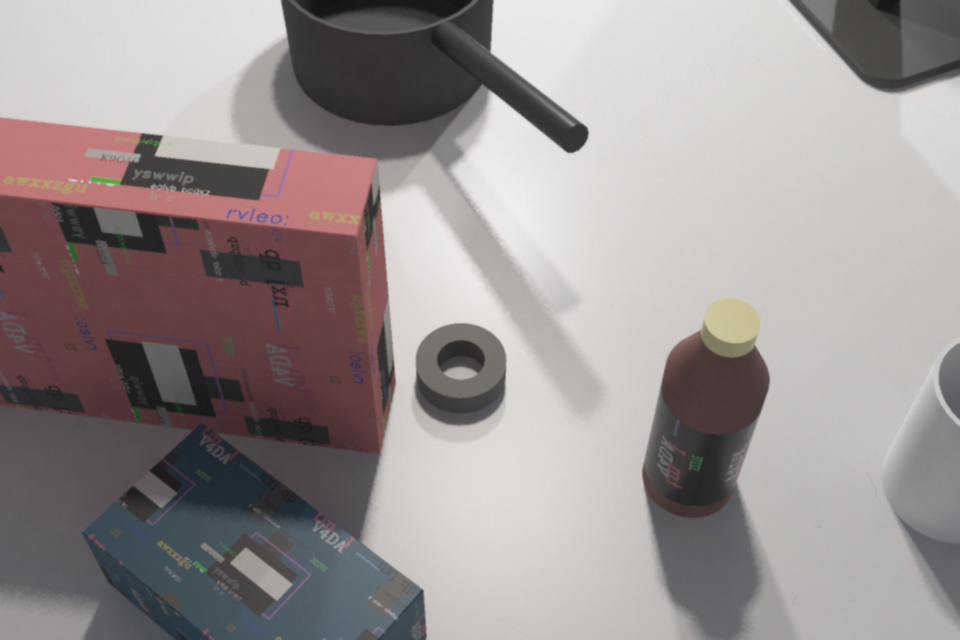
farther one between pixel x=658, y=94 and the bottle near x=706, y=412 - pixel x=658, y=94
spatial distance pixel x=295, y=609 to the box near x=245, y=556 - 0.04 m
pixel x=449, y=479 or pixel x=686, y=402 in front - pixel x=686, y=402
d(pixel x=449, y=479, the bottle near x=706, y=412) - 0.19 m
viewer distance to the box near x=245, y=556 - 0.69 m
